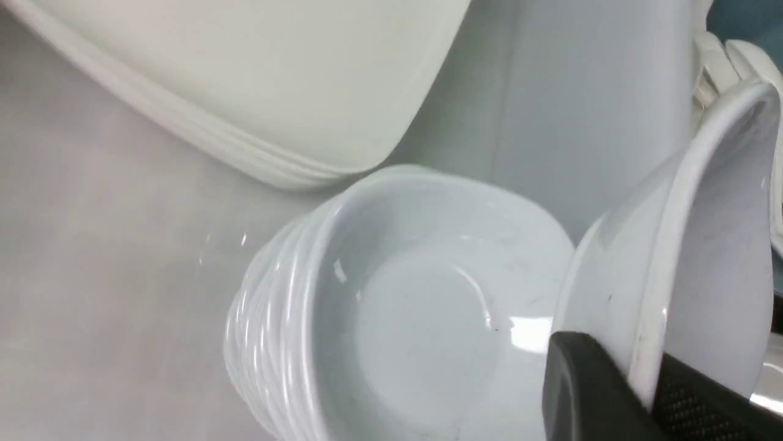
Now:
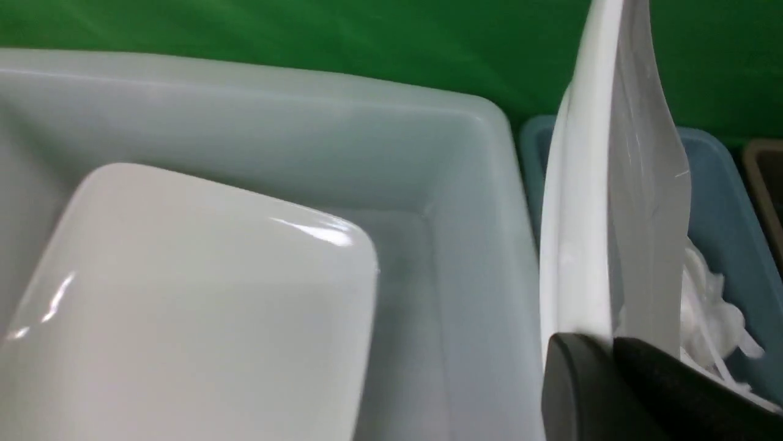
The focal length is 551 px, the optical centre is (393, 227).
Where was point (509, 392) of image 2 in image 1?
[621, 121]
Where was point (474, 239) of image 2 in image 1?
out of view
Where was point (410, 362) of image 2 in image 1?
[471, 100]
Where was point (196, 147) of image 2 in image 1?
out of view
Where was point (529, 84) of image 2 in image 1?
out of view
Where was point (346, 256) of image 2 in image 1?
out of view
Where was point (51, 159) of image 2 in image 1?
out of view
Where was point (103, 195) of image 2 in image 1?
out of view
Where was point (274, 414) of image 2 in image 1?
[340, 57]
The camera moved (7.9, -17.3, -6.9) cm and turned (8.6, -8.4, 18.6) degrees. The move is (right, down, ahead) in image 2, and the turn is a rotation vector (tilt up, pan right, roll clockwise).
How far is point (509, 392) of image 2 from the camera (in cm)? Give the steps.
Match in image 1: (621, 121)
Lens distortion: small
Corrected for the turn = (621, 121) rotated by (-8.6, 8.4, -18.6) degrees = (677, 117)
Parallax in y = 117 − 392 = -275 px
Pixels from centre = 117 − 227 = -110 px
Depth = (focal length × move down − pixels from centre × move ahead) / parallax = (551 × (-17.3) − (-110) × (-6.9)) / (-275) = (-9532.3 − 759) / (-275) = -10291.3 / (-275) = 37.4 cm
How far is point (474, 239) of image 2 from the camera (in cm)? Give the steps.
Match in image 1: out of view, so can't triangulate
Estimated depth ≈ 43.8 cm
